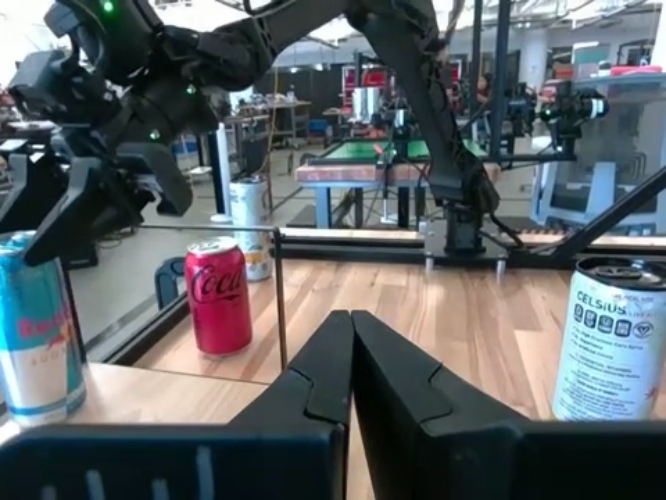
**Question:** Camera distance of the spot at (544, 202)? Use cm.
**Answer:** Approx. 235 cm.

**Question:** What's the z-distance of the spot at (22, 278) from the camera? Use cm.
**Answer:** Approx. 28 cm.

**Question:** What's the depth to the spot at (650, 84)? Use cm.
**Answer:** Approx. 220 cm.

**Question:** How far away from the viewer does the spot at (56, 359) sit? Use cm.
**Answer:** Approx. 30 cm.

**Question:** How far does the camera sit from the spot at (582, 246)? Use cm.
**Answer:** Approx. 69 cm.

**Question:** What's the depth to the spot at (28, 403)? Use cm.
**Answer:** Approx. 30 cm.

